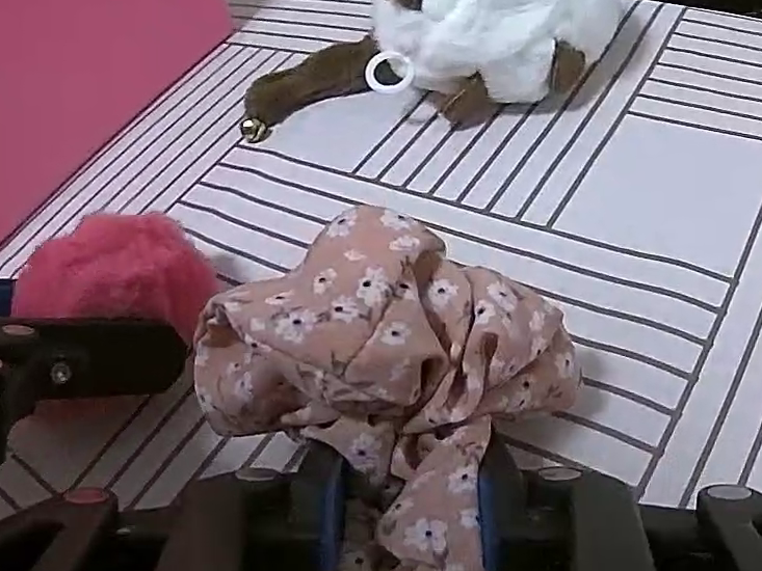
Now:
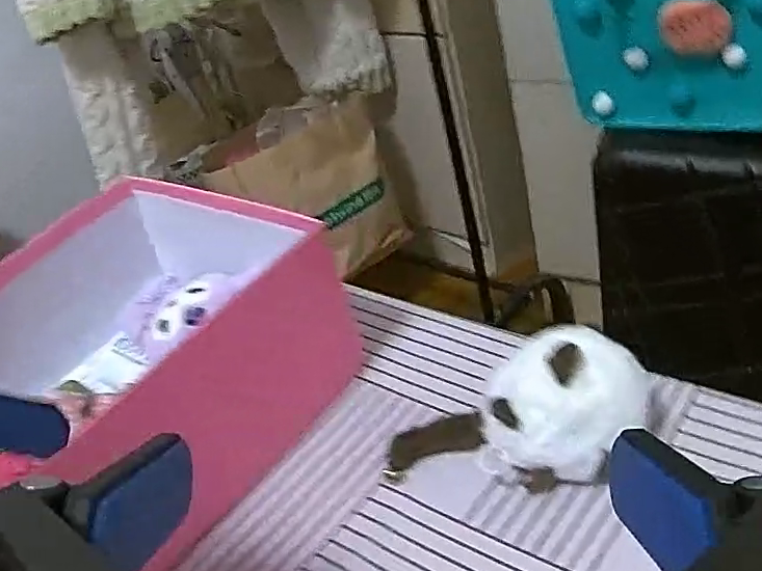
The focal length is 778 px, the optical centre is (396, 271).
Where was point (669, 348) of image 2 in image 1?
hidden
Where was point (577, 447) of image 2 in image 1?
[513, 30]
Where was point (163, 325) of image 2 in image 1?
out of view
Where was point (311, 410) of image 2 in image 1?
[155, 77]
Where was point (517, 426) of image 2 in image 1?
[419, 4]
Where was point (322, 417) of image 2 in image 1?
[174, 91]
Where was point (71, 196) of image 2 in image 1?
out of view
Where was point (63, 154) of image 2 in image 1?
out of view
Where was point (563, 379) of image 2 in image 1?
out of view
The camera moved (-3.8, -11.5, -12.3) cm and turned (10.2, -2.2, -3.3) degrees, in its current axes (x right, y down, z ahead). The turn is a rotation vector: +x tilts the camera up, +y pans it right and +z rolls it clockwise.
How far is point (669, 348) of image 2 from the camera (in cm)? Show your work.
Same point in image 1: hidden, so can't triangulate
Estimated depth ~ 103.8 cm
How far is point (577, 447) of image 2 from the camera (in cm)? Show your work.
Same point in image 1: (513, 30)
Lens distortion: too large to triangulate
Estimated depth ~ 35.9 cm
